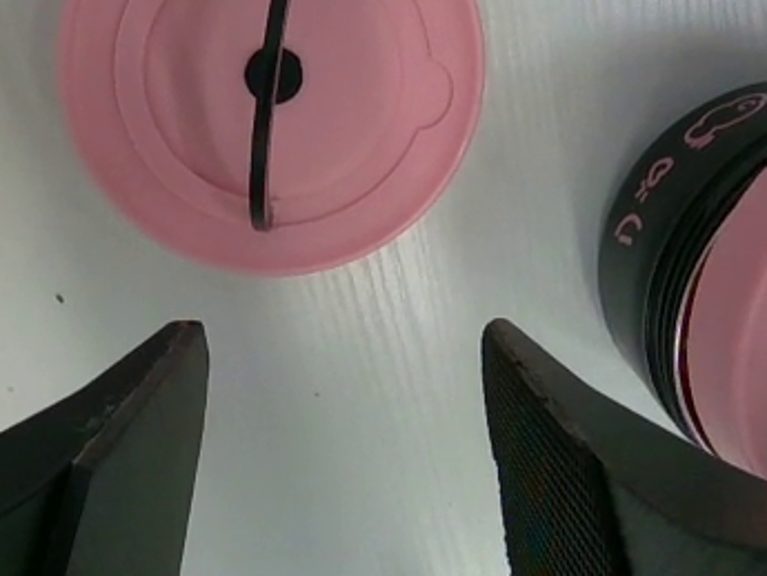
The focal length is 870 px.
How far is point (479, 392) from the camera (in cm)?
30.5
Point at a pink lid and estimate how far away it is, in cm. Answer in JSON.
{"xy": [165, 21], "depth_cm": 24.2}
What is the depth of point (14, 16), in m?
0.254
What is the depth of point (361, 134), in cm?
25.7
